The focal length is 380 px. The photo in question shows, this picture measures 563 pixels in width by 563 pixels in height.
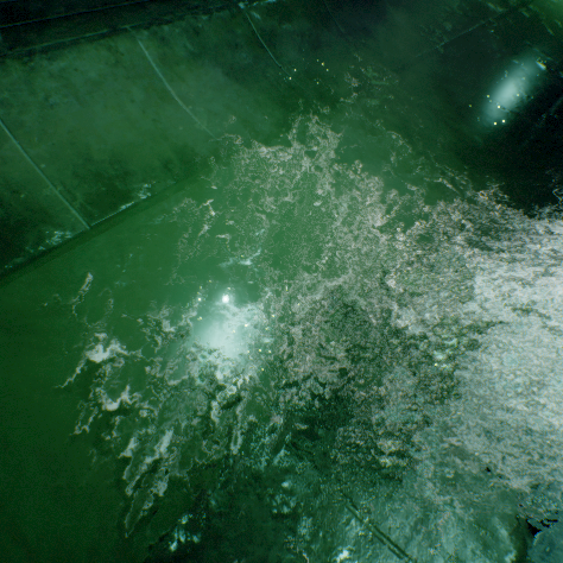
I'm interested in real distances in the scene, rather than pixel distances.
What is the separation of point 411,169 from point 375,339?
79.4 inches

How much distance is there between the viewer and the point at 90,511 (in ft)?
6.35

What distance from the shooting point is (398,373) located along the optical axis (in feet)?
7.96

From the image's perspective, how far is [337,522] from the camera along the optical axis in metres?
1.96

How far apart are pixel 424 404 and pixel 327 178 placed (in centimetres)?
201

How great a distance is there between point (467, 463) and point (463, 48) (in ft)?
19.3

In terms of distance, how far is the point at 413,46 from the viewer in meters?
4.76

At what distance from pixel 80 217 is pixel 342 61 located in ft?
11.0

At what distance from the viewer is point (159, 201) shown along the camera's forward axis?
112 inches

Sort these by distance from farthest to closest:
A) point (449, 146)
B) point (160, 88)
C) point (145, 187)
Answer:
1. point (449, 146)
2. point (160, 88)
3. point (145, 187)

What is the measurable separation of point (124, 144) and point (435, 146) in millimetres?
3111

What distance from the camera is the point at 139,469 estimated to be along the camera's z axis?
80.7 inches

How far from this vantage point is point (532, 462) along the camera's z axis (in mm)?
2058

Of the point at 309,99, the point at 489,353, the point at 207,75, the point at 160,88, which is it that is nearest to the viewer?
the point at 489,353

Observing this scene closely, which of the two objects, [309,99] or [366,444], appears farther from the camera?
[309,99]

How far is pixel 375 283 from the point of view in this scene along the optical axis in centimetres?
291

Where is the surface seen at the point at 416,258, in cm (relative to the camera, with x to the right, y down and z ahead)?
(107, -19, 296)

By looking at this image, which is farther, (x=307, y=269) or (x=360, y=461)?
(x=307, y=269)

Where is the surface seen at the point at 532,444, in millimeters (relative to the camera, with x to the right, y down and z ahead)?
(1372, 879, 2119)

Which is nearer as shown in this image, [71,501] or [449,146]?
[71,501]

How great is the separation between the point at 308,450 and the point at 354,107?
3455 mm

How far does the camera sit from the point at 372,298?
2.84m

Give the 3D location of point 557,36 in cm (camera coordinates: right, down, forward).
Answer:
(519, -460, 653)
